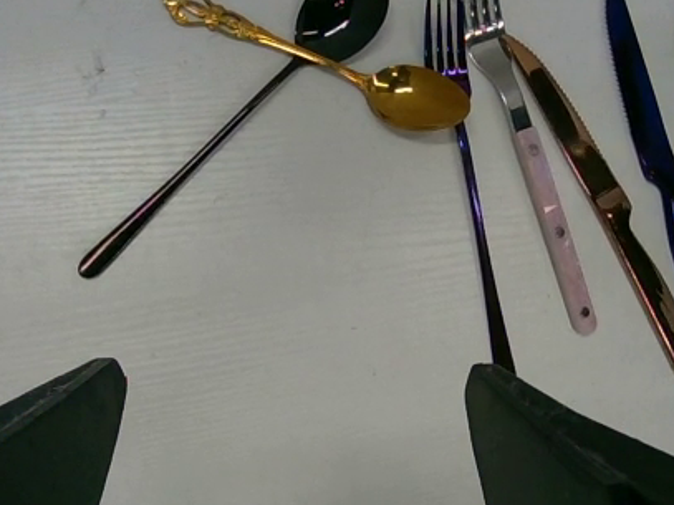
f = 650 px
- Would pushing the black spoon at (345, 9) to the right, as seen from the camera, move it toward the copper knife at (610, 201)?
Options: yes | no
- yes
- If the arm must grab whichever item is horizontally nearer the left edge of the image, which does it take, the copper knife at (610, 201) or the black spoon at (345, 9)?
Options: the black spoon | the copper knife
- the black spoon
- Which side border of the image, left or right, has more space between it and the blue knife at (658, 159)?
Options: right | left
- left
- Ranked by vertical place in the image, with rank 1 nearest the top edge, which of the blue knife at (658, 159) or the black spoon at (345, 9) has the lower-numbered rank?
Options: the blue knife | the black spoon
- the black spoon
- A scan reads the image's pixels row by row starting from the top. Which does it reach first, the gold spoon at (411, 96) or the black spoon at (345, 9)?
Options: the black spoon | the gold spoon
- the black spoon
